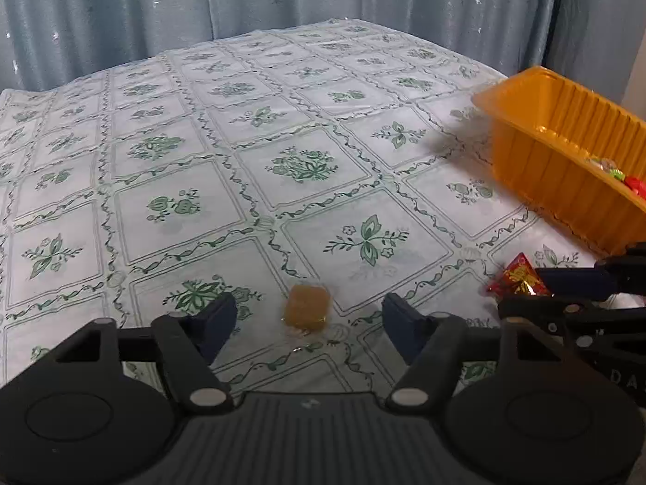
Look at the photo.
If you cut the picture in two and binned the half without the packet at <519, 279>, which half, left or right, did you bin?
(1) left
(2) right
(1)
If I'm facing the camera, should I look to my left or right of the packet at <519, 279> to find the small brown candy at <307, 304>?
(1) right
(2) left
(1)
